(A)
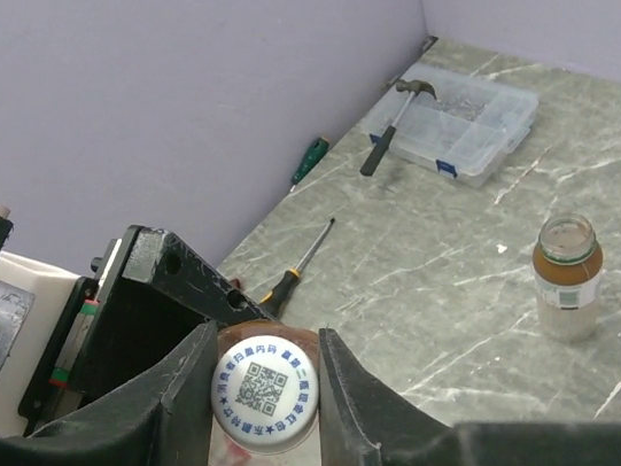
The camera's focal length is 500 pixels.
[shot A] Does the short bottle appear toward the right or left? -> right
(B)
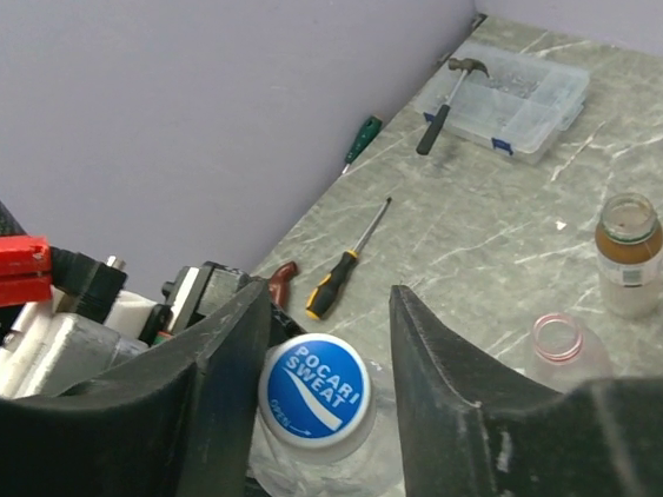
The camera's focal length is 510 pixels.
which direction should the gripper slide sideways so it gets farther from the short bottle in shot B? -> left
